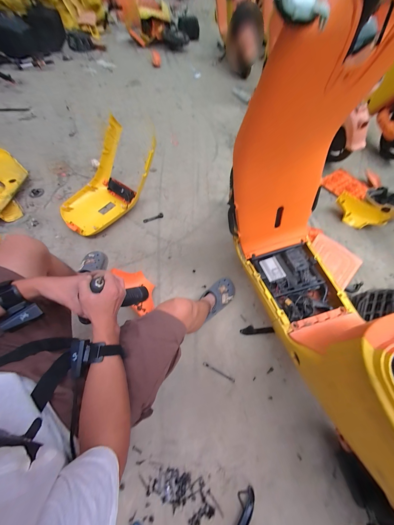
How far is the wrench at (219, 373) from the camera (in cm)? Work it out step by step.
Edges: (203, 362), (234, 381)
Physical size across the view ≈ 15.3 cm
Size in pixels = √((234 - 203)² + (381 - 362)²) = 36 px
Focal length ≈ 190 px
Depth = focal length × physical size / size in pixels = 190 × 15.3 / 36 = 80.8 cm
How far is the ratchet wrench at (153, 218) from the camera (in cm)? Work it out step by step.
Edges: (143, 222), (163, 214)
Physical size across the view ≈ 13.3 cm
Size in pixels = √((163 - 143)² + (222 - 214)²) = 22 px
Depth = focal length × physical size / size in pixels = 190 × 13.3 / 22 = 114.9 cm
